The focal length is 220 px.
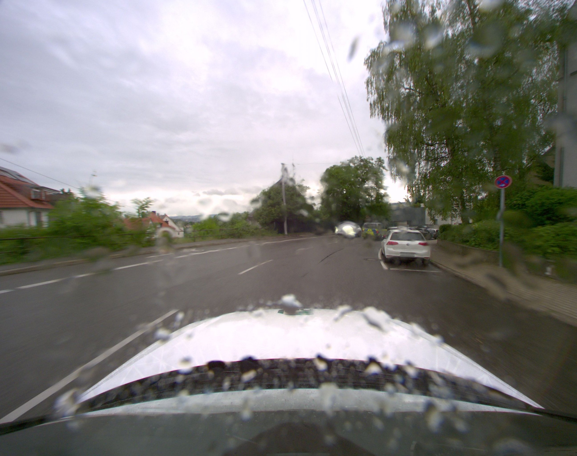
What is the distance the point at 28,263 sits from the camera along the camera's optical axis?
24.3ft

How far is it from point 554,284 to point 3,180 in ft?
154

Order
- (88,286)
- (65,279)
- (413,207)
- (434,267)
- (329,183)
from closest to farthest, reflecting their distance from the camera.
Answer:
(88,286)
(65,279)
(434,267)
(329,183)
(413,207)

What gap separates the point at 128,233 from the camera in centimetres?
1232

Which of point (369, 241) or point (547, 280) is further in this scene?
point (369, 241)

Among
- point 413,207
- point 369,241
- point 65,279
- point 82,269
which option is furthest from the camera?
point 413,207

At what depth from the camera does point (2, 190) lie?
23.9 metres

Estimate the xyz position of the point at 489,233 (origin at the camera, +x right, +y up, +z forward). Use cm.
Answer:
(758, -27, 829)

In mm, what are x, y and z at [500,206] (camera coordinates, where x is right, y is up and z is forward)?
(12006, 1154, 12453)

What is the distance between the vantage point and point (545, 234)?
589 cm

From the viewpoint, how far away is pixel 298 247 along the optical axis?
1505 centimetres

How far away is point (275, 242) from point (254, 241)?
184 cm

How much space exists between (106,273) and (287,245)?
35.8 feet

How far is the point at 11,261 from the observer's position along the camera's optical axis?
23.9 ft

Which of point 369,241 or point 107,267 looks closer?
point 107,267

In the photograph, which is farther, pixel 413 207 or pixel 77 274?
pixel 413 207

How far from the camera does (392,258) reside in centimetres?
937

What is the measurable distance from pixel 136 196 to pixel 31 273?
7.11 meters

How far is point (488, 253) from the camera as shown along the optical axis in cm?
819

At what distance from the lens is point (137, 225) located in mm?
13007

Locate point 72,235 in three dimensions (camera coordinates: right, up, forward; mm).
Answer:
(-9243, -384, 9088)

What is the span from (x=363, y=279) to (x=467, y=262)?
16.9 feet

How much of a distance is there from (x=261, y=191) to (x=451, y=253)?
2292 centimetres
